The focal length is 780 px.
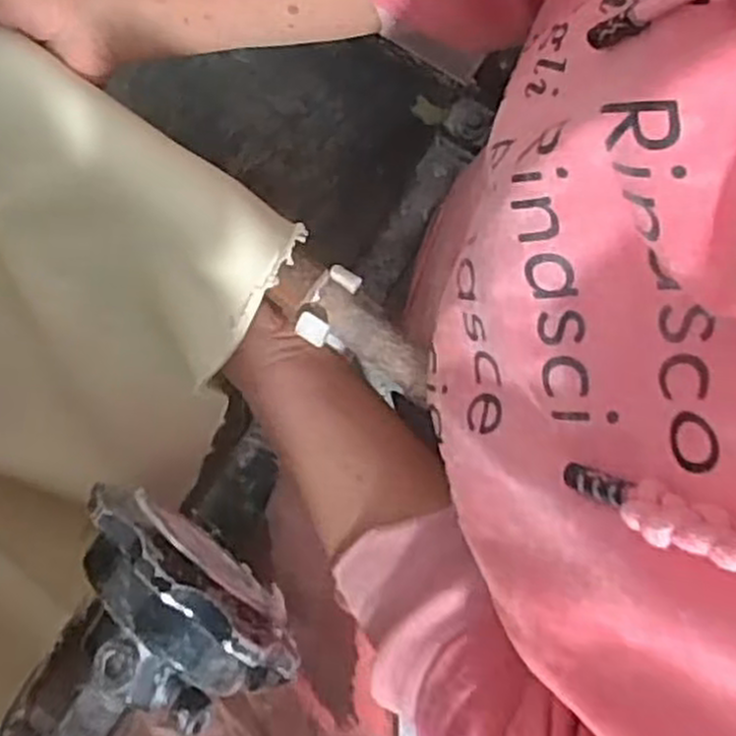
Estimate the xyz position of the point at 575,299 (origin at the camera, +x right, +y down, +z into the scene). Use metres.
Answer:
(0.061, -0.025, 0.256)

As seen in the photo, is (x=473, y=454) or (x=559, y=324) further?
(x=473, y=454)

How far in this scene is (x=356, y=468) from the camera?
1.327 feet

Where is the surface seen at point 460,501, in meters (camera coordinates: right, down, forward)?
(0.030, 0.042, 0.317)

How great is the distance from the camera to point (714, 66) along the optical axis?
0.192 metres

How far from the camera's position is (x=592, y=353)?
0.839 ft

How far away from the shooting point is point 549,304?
10.28 inches

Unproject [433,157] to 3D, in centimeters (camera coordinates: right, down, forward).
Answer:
(4.8, -16.5, 59.3)

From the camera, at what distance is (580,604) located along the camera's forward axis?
260 millimetres

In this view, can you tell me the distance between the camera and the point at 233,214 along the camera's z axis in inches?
15.80

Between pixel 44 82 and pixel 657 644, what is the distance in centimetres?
36.3

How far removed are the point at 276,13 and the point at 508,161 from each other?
0.177m

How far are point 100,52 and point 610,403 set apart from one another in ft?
1.057

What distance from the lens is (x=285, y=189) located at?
63.3cm

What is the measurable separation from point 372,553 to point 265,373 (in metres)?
0.101

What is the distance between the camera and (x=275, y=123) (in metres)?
0.635

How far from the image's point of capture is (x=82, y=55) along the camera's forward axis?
398 millimetres

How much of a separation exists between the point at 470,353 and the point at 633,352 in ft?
0.206

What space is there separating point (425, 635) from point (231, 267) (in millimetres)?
181
